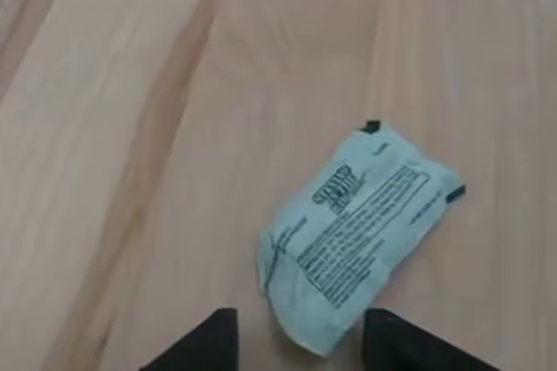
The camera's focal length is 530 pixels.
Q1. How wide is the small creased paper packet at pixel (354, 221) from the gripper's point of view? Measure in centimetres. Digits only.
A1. 2.7

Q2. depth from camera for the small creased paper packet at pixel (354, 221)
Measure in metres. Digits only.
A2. 0.117

